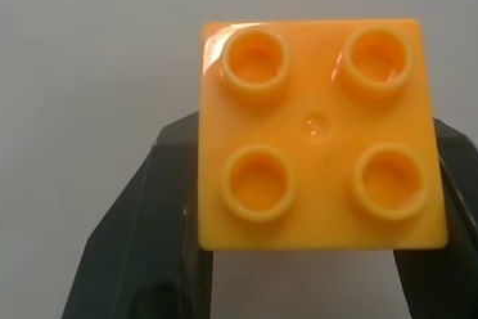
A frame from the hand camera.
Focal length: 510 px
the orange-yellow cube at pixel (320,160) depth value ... 0.071 meters
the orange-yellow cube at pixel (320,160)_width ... 0.033 meters
